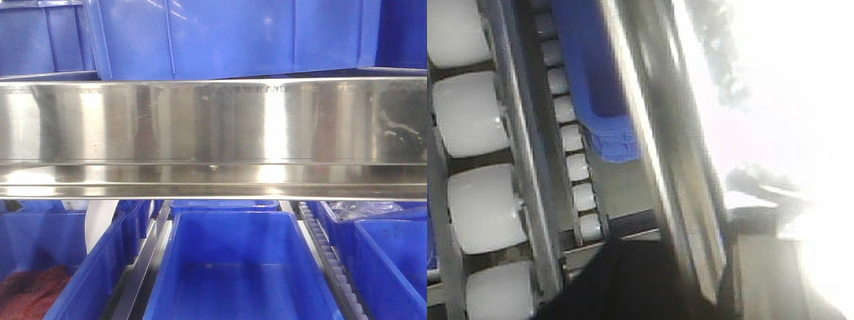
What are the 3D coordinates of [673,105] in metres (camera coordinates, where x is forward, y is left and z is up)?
(0.127, -0.006, 0.010)

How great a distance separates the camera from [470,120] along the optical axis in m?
0.29

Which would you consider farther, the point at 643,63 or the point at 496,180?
the point at 496,180

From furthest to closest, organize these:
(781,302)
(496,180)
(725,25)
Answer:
(496,180), (725,25), (781,302)

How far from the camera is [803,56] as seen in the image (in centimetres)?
13.2

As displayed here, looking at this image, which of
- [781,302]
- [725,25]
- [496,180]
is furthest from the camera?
[496,180]

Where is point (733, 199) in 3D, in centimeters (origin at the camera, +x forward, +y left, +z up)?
(13.2, -1.8, -0.8)

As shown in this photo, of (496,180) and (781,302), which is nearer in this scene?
(781,302)

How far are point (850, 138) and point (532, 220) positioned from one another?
17.0 centimetres

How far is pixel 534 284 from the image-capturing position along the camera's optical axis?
271 millimetres

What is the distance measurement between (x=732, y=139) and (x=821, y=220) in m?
0.03

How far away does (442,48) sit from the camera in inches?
11.65

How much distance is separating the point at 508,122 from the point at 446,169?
38mm

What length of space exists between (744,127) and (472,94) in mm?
177

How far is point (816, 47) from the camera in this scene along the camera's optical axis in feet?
0.43

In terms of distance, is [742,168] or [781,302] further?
[742,168]

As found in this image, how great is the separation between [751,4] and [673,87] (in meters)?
0.02

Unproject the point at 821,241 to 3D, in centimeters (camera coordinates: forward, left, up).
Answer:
(13.8, -3.7, -1.7)

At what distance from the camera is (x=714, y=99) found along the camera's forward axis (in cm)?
13.3

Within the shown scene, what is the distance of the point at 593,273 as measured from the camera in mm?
104

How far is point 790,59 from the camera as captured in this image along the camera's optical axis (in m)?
0.13

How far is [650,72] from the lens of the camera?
0.410 ft

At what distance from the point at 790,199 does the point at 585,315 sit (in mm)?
59
